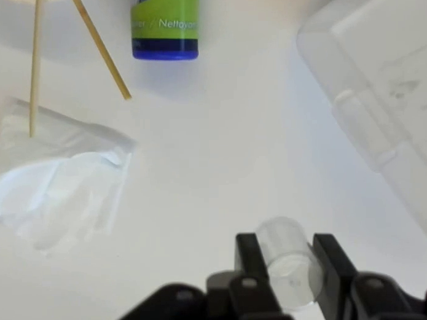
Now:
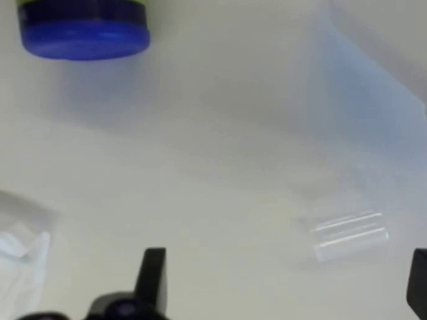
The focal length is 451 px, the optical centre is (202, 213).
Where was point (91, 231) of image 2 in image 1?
[153, 154]
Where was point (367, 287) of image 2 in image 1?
[300, 198]
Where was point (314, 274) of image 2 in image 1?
[273, 188]
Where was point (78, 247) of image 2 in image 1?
[145, 162]
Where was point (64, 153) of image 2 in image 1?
[142, 110]
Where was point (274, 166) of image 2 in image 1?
[256, 127]
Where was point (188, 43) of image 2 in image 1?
[216, 56]
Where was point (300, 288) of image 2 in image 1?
[264, 195]
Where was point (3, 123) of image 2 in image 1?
[111, 91]
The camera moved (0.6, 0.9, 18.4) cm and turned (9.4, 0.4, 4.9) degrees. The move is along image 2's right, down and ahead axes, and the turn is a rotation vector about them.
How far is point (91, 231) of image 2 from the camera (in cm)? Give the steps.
Same point in image 1: (153, 154)
Lens distortion: small
Corrected for the turn = (153, 154) rotated by (-9.4, -0.4, -4.9) degrees = (148, 233)
Disparity in x = 148 - 91 = 57 px
Pixels from centre = 148 - 202 = -54 px
Depth = (focal length · move right - pixels from centre · move ahead) / disparity = (451 · 0.6 - (-54) · 18.4) / 57 = (270.6 - (-993.6)) / 57 = 1264.2 / 57 = 22.2 cm
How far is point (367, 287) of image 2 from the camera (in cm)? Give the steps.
Same point in image 1: (300, 198)
Lens distortion: small
Corrected for the turn = (300, 198) rotated by (-9.4, -0.4, -4.9) degrees = (299, 264)
Disparity in x = 299 - 367 = -68 px
Pixels from centre = 299 - 202 = 97 px
Depth = (focal length · move right - pixels from centre · move ahead) / disparity = (451 · 0.6 - 97 · 18.4) / (-68) = (270.6 - 1784.8) / (-68) = -1514.2 / (-68) = 22.3 cm
